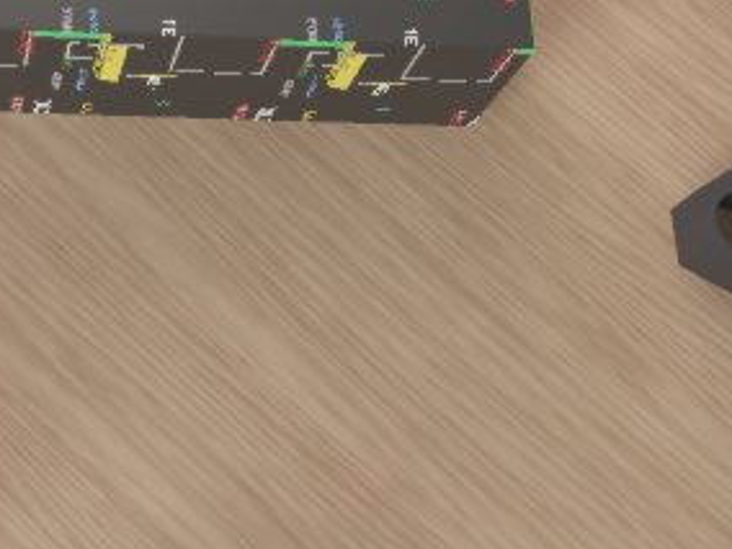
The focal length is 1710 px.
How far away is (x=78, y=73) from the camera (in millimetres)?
588

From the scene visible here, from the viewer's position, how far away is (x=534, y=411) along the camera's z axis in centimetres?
63.6

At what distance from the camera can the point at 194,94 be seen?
0.61 m

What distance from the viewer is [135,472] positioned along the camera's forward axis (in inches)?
23.30
